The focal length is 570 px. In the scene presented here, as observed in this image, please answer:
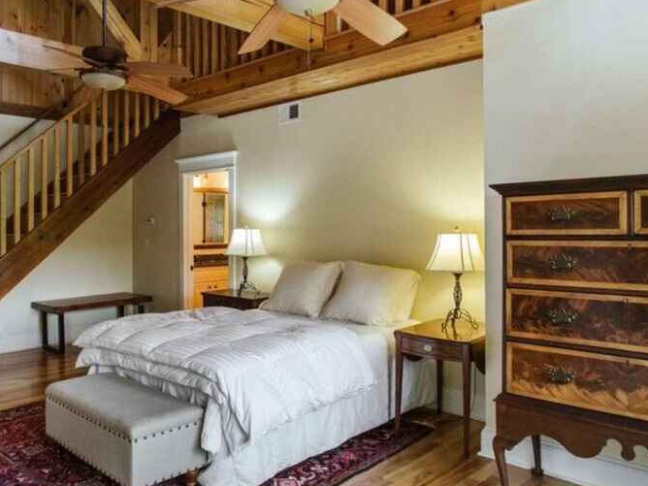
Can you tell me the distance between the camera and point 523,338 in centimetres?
273

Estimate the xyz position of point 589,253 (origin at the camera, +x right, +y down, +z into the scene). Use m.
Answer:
(1.12, 0.04, 2.57)

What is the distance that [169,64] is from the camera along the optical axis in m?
3.65

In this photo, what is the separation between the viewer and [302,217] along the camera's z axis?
527 cm

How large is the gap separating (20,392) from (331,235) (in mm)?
2888

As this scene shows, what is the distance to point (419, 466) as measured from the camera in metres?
3.30

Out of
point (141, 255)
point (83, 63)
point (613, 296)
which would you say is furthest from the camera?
point (141, 255)

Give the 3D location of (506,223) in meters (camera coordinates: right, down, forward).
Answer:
(0.85, -0.10, 2.78)

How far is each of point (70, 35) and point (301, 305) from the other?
14.4 feet

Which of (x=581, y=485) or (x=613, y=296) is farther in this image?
(x=581, y=485)

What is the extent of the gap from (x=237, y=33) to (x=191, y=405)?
3446 mm

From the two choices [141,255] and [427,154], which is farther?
[141,255]

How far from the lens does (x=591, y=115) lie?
3.06m

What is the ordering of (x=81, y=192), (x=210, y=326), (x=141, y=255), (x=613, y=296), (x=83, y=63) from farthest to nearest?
(x=141, y=255) → (x=81, y=192) → (x=83, y=63) → (x=210, y=326) → (x=613, y=296)

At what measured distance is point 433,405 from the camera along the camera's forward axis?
431 cm

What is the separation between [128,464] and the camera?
8.46 feet

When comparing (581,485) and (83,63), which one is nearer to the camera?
(581,485)

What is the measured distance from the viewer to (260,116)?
5590 millimetres

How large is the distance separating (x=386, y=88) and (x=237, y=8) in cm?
152

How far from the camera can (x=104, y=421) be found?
2.71 m

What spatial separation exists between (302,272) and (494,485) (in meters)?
2.13

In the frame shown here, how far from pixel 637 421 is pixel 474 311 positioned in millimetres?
1706

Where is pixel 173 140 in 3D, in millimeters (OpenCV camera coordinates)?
(-1777, -1209, 6424)
